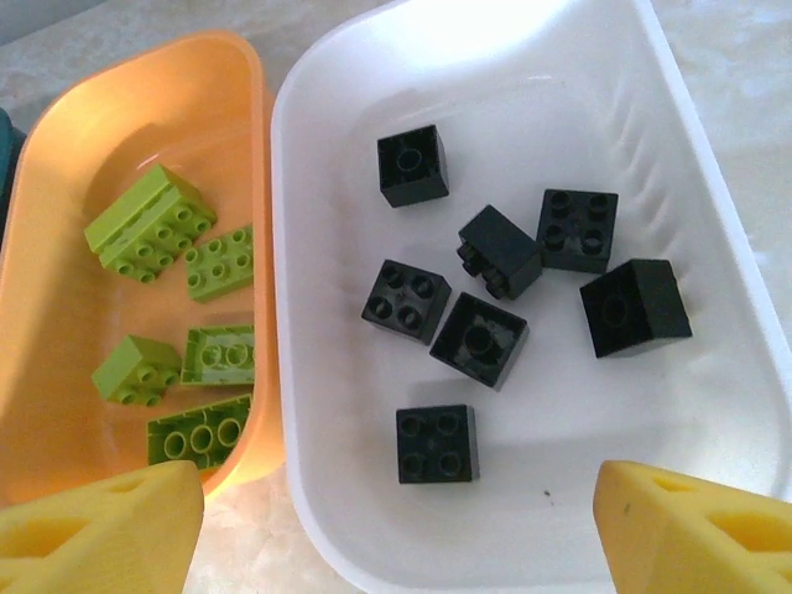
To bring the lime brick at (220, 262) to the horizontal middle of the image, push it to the right.
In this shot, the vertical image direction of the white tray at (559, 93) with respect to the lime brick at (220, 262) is up.
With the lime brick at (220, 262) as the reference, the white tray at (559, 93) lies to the right in the picture.
